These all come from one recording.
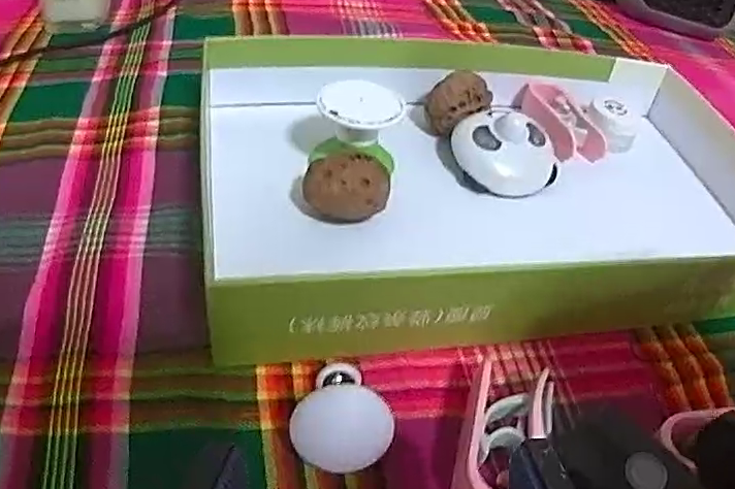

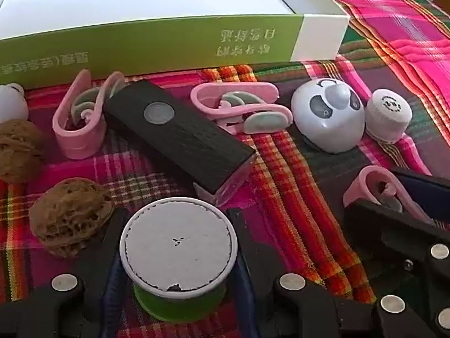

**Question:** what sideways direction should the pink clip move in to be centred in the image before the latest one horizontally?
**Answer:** left

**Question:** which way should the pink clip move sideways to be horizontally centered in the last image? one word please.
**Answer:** right

